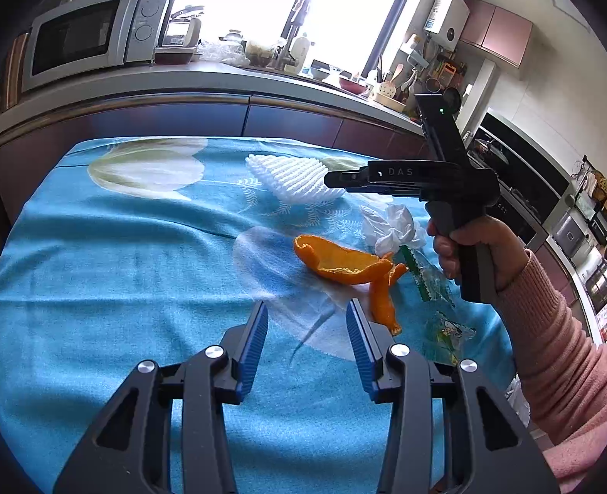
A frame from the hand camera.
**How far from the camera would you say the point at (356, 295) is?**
7.4 in.

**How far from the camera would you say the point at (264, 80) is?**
18.4 in.

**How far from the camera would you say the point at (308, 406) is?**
4.6 in.

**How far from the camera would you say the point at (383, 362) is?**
2.8 in.

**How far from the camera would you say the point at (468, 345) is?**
7.2 in.

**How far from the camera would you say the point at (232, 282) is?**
6.4 in.

